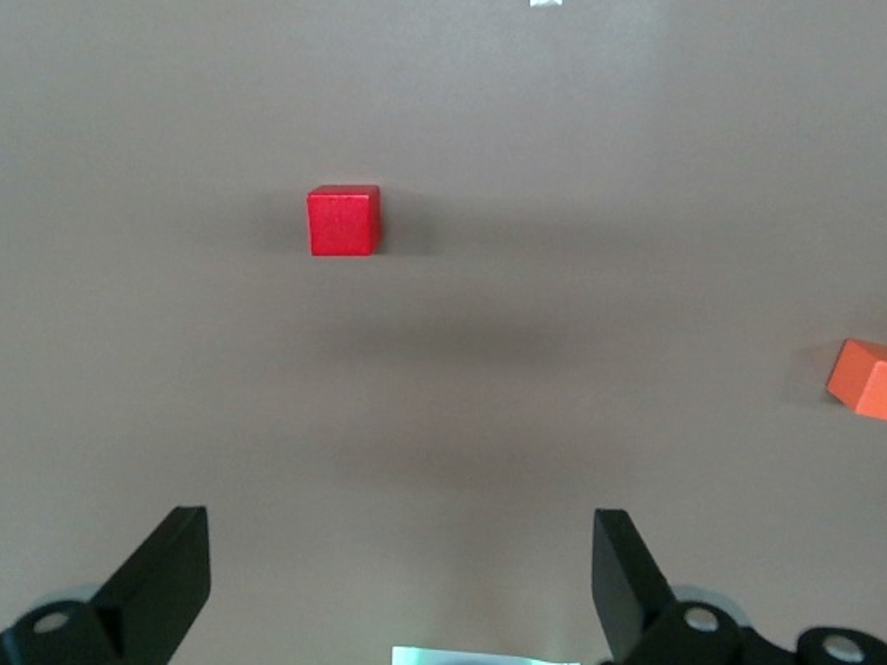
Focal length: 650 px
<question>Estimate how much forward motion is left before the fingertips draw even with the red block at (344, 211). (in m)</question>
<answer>0.346 m</answer>
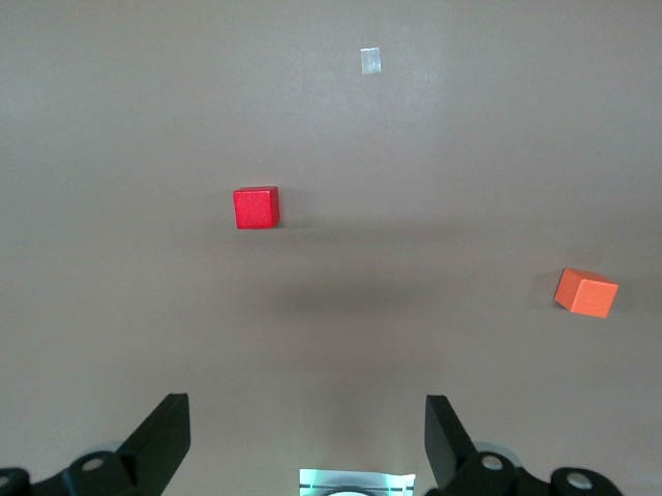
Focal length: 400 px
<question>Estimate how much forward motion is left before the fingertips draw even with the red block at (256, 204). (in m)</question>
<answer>0.359 m</answer>
